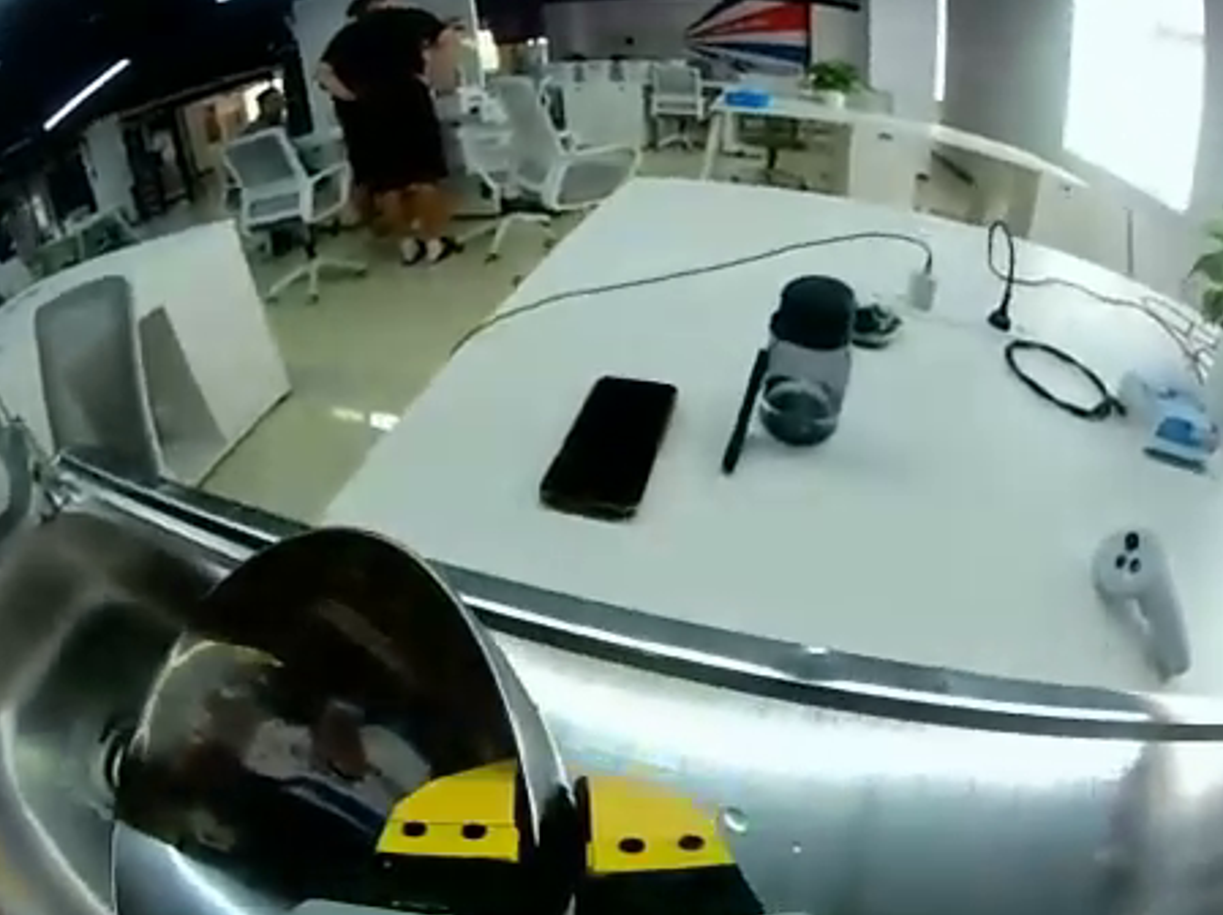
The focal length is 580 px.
Question: If we moved the shiny steel bowl seen at [336, 682] instead of the camera, which way sideways would it need to go to be horizontally centred in the photo?
(A) right
(B) left
Answer: A

Question: Is the phone too wide to fit between gripper fingers opened all the way to 3 cm?
(A) No
(B) Yes
Answer: B

Question: Compared to the phone, is the shiny steel bowl seen at [336, 682] down or up on screen?
(A) up
(B) down
Answer: B

Question: Toward the phone: does the shiny steel bowl seen at [336, 682] go closer to the camera or farther from the camera?
(A) closer
(B) farther
Answer: B

Question: To place the shiny steel bowl seen at [336, 682] at the phone, which direction across the image would it travel, left or right?
(A) right
(B) left
Answer: A

